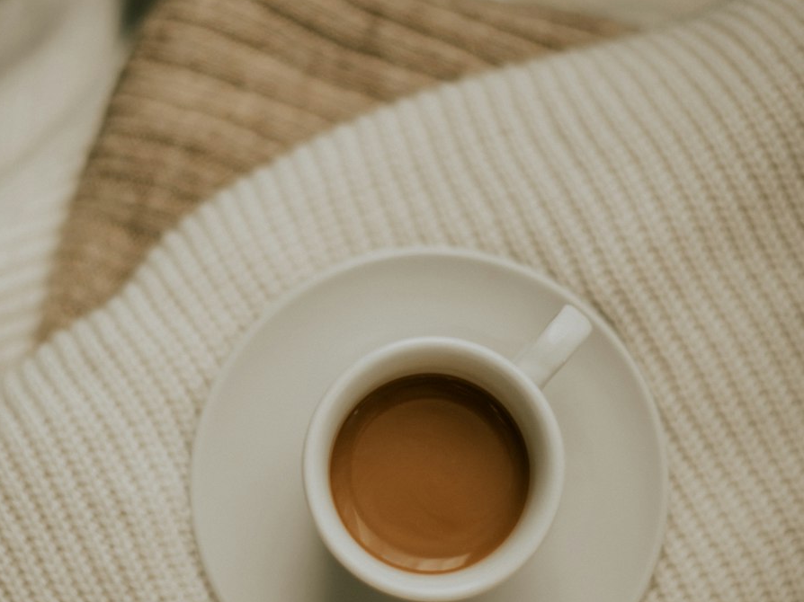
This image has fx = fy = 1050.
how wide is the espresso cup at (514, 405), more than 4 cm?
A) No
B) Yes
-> B)
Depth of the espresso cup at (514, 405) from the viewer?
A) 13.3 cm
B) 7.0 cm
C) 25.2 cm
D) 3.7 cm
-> C)
